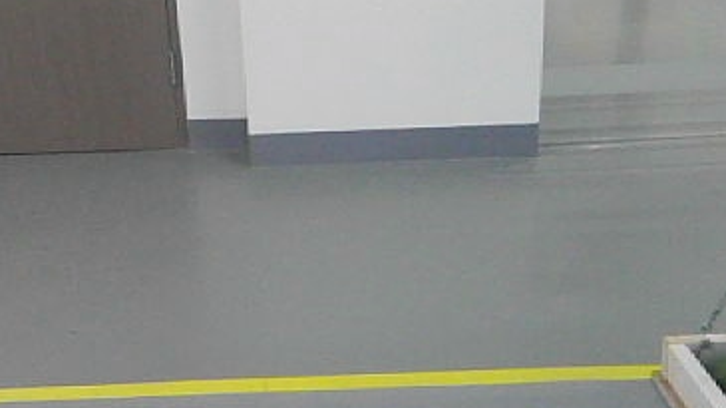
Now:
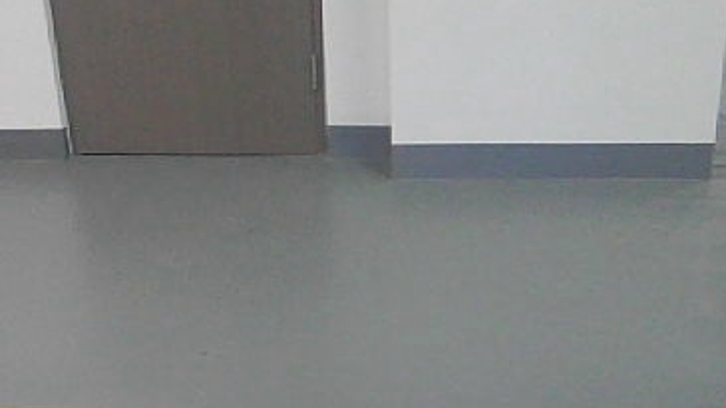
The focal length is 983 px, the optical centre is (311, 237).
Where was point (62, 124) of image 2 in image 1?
out of view
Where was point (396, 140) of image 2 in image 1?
[253, 131]
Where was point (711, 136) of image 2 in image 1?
[535, 117]
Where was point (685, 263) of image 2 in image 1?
[512, 229]
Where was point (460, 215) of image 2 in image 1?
[314, 198]
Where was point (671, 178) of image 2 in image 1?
[503, 156]
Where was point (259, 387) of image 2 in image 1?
[127, 357]
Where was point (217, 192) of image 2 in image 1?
[82, 186]
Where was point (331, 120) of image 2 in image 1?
[190, 114]
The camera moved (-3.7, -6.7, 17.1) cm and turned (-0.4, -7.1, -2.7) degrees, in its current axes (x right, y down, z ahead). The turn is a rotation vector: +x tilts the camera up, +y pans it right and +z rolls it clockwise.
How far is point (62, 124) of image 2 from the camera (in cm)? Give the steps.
Match in image 1: out of view, so can't triangulate
Depth by eye ≈ 342.9 cm
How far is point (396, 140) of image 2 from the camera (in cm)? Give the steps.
Match in image 1: (253, 131)
Lens distortion: small
With the camera's turn undone = (253, 131) rotated by (0.4, 7.1, 2.7) degrees = (380, 124)
Disparity in x = 380 - 396 = -16 px
Pixels from centre = 380 - 311 = 69 px
Depth = (focal length * move right - pixels from centre * move ahead) / disparity = (983 * (-3.7) - 69 * 17.1) / (-16) = (-3637.1 - 1179.9) / (-16) = -4817 / (-16) = 301.1 cm
